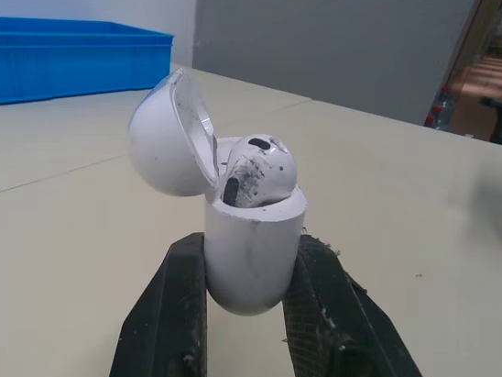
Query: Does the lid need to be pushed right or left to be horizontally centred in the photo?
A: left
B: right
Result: B
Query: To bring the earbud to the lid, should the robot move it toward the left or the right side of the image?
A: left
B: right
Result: A
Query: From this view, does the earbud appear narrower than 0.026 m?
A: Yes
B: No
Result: A
